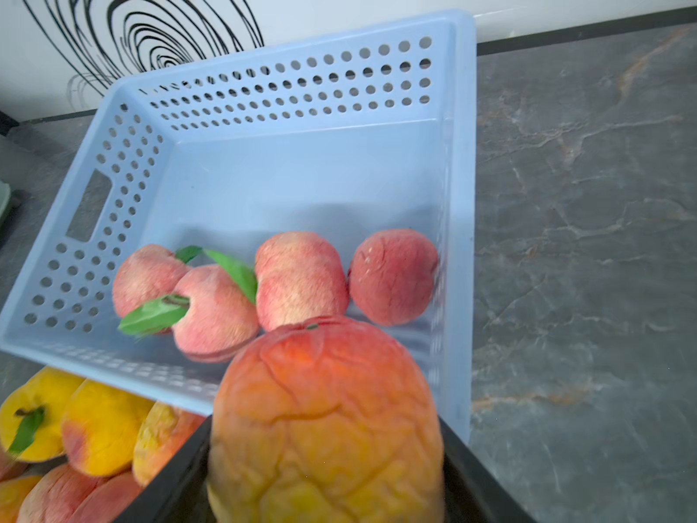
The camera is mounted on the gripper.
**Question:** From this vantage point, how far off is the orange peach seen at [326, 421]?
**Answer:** Its depth is about 62 millimetres.

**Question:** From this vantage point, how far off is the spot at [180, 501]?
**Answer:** Its depth is about 61 millimetres.

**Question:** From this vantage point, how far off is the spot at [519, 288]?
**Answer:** Its depth is about 216 millimetres.

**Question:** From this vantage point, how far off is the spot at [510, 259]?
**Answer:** Its depth is about 223 millimetres.

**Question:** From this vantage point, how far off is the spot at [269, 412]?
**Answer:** Its depth is about 63 millimetres.

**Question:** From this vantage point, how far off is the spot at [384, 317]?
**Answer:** Its depth is about 181 millimetres.

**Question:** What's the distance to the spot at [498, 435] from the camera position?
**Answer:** Around 191 millimetres.

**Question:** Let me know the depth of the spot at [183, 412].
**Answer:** Roughly 173 millimetres from the viewpoint.

